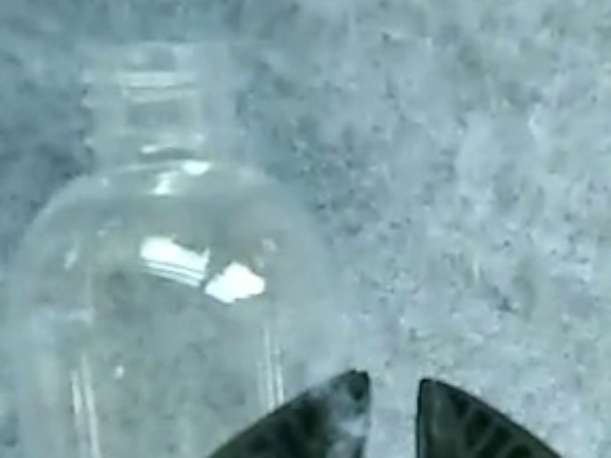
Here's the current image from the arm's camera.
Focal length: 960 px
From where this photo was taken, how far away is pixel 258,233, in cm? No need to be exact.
About 14cm.
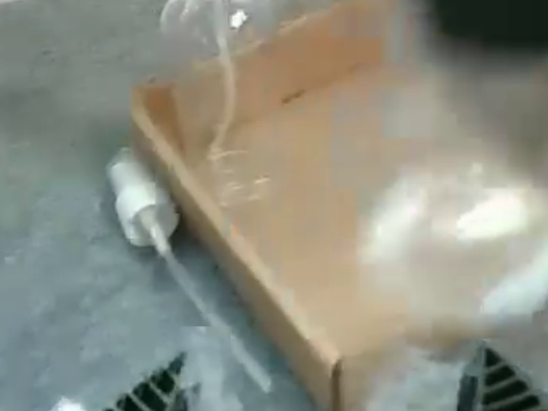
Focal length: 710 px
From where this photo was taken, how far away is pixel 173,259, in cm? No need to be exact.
About 29cm.
